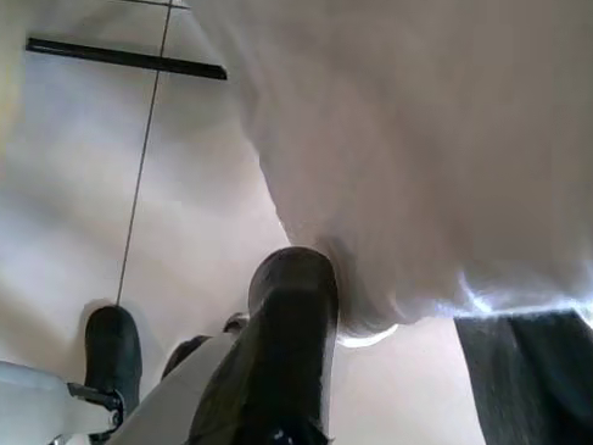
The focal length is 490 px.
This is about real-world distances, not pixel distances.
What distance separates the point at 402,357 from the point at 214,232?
280mm

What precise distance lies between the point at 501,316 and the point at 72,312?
64.8 centimetres

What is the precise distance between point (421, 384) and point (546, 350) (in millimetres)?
582

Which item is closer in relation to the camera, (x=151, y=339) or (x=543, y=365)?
(x=543, y=365)

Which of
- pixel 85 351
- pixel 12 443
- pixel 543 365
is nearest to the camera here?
pixel 543 365

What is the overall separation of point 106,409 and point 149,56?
1.335ft

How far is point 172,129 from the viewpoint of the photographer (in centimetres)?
60.5

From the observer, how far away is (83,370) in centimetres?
63.0

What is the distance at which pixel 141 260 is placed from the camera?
2.024 ft

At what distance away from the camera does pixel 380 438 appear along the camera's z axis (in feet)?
1.989

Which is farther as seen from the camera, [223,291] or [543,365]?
[223,291]

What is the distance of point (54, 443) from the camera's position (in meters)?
0.442

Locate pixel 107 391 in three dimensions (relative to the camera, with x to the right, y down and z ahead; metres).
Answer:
(-0.209, 0.188, 0.546)

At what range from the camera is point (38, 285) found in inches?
24.65

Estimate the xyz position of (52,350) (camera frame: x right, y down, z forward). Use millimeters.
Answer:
(-310, 163, 632)

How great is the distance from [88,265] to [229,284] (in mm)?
179

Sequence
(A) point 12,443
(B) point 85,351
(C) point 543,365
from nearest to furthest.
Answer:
(C) point 543,365
(A) point 12,443
(B) point 85,351

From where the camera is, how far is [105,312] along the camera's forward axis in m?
0.598

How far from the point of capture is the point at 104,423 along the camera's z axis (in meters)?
0.529

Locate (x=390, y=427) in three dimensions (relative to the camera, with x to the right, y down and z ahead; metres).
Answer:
(0.118, 0.258, 0.605)

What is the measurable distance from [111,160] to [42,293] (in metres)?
0.191

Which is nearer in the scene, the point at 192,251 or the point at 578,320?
the point at 578,320

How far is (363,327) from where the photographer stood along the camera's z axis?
82 mm
